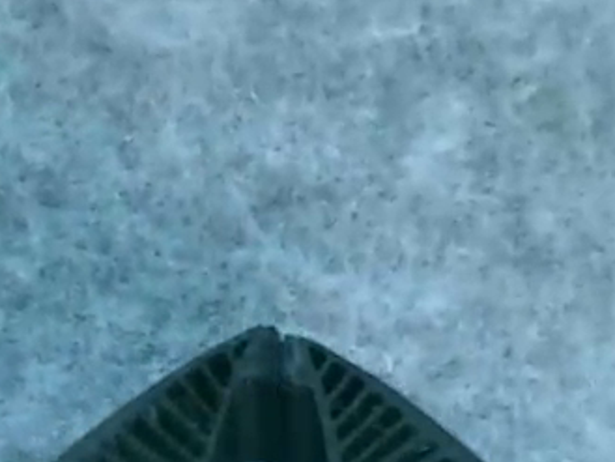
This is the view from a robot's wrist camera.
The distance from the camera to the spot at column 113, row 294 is 13.6 cm.
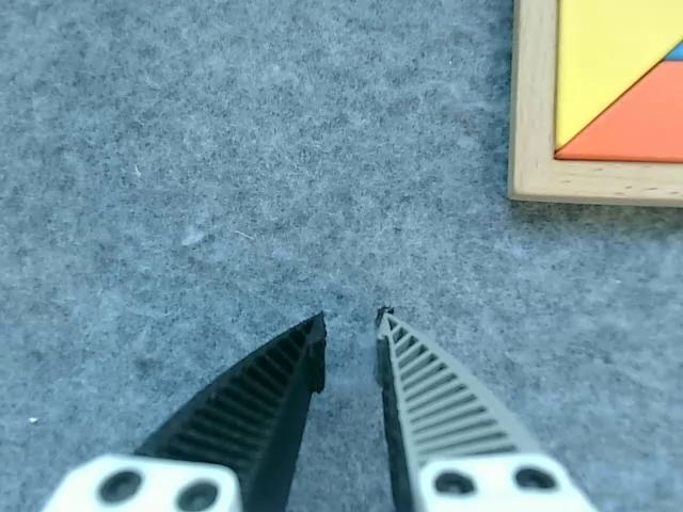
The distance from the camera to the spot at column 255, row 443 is 8.8 cm.
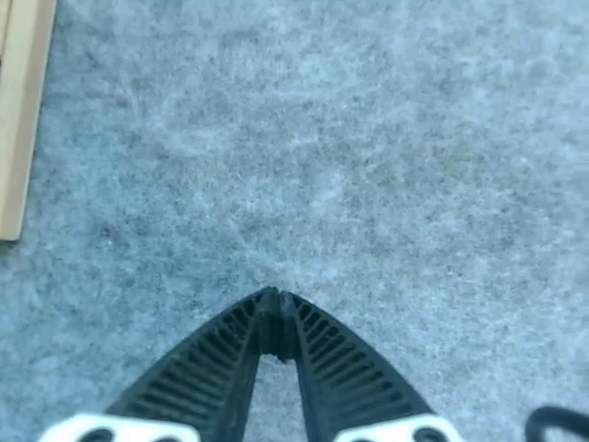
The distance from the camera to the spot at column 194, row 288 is 13.3 cm.
